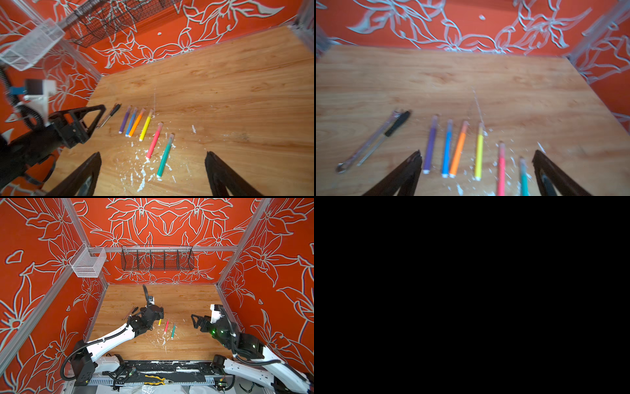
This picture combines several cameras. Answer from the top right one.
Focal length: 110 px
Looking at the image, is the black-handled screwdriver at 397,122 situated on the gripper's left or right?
Left
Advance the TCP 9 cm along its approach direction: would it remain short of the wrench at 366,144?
Yes
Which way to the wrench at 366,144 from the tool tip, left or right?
Left
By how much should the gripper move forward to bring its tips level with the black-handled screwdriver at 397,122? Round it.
Around 18 cm
